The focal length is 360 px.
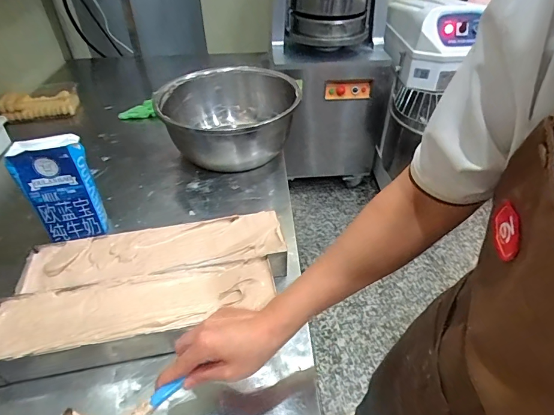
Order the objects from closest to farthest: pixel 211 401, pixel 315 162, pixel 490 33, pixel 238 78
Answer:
1. pixel 490 33
2. pixel 211 401
3. pixel 238 78
4. pixel 315 162

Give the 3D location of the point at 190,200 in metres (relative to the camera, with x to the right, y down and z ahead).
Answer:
(-0.185, -0.015, 0.774)

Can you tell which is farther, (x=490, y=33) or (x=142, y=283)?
(x=142, y=283)

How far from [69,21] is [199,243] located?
4.253ft

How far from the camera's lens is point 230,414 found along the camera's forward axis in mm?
451

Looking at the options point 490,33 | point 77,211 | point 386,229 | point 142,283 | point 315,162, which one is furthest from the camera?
point 315,162

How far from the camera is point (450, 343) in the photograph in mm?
392

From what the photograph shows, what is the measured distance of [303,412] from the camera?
1.490 feet

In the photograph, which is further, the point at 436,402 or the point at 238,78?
the point at 238,78

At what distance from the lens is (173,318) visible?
492 mm

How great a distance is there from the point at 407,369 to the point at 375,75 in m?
1.426

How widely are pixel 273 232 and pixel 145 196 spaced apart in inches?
13.43

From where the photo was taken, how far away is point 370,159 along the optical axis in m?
1.959

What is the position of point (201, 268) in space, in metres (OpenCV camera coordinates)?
(-0.115, 0.093, 0.554)

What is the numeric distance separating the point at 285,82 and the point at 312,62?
72.6 cm

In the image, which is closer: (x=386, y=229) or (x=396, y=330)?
(x=386, y=229)

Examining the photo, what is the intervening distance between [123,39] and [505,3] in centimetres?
159.3

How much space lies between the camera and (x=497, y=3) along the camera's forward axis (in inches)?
9.05

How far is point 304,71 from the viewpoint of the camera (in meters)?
1.561

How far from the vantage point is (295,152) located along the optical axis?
73.94 inches

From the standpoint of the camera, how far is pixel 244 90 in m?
0.977

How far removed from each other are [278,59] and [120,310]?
54.61 inches

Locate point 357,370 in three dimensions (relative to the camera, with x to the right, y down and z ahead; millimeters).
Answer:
(285, 580, 1293)
